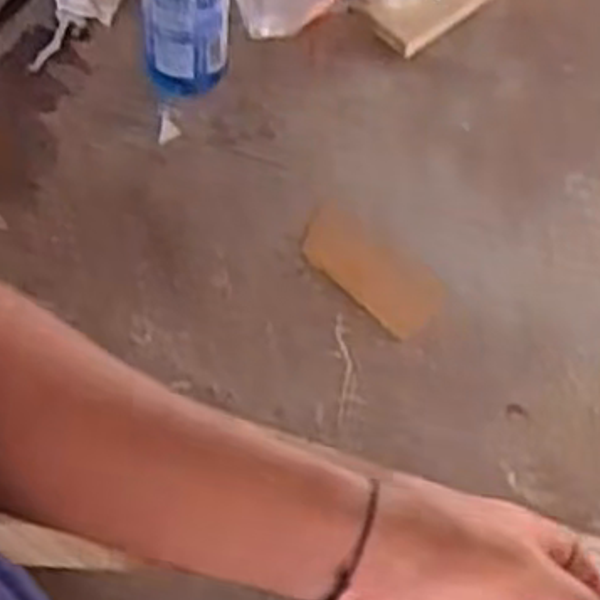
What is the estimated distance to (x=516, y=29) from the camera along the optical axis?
2.957 feet

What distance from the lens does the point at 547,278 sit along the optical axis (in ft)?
2.540

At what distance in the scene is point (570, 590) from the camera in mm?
452

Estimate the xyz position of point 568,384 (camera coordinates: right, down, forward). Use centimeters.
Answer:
(17.5, 5.4, 73.4)

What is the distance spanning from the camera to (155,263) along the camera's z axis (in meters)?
0.766

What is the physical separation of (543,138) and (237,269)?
263mm

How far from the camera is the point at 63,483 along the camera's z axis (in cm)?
47.4

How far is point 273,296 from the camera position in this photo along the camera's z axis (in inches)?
29.66

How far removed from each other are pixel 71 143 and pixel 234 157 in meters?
0.120

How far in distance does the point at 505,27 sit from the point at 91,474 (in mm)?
575

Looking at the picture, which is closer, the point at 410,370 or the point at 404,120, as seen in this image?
the point at 410,370

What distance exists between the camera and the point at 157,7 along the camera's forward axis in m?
0.779

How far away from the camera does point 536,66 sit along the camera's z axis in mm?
881

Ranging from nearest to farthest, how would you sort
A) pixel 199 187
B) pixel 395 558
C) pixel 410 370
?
pixel 395 558 → pixel 410 370 → pixel 199 187

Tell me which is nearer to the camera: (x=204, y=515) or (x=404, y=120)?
(x=204, y=515)

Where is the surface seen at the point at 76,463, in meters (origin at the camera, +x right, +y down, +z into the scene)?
(-0.092, 0.067, 0.472)

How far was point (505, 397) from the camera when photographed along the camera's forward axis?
2.384ft

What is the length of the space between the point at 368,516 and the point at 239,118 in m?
0.445

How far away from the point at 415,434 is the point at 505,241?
162 millimetres

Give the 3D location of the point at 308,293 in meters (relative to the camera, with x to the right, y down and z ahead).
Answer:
(0.006, -0.005, 0.760)

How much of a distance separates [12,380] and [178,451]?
0.073 m

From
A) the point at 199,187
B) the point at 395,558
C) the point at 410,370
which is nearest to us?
the point at 395,558
